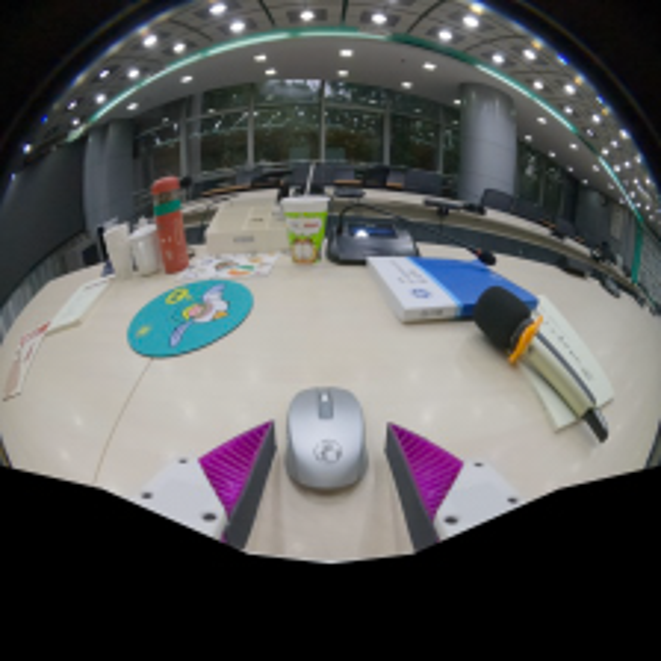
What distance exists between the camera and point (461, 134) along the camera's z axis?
9.210 feet

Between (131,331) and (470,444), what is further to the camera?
(131,331)

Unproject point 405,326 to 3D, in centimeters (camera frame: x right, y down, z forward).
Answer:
(10.2, -0.5, 34.4)

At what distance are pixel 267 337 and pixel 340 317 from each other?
10.6 cm

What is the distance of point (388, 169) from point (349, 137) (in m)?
2.52

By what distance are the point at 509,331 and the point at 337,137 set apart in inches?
209.44

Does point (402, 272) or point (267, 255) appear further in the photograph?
point (267, 255)

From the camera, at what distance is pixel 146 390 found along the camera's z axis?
0.753 ft

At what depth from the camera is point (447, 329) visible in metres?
0.34

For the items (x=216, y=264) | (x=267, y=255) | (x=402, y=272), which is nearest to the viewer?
(x=402, y=272)

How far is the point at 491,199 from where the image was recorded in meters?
2.64

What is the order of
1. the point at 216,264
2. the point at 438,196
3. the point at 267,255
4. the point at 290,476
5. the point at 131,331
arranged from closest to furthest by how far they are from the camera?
the point at 290,476 → the point at 131,331 → the point at 216,264 → the point at 267,255 → the point at 438,196

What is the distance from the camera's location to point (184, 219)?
1.51 m

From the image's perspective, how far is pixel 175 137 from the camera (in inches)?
127.28

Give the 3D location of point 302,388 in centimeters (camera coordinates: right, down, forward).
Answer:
(-2.8, 5.8, 25.0)

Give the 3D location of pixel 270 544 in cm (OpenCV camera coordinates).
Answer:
(-4.2, 14.7, 12.5)

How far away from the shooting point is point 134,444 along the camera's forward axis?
0.17m

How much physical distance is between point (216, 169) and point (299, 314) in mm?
5350

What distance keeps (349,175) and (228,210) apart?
4.29 meters

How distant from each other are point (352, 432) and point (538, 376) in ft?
0.86

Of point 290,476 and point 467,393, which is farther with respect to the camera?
point 467,393

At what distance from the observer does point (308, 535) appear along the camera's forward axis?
13.3 cm

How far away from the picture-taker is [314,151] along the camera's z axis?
13.556ft
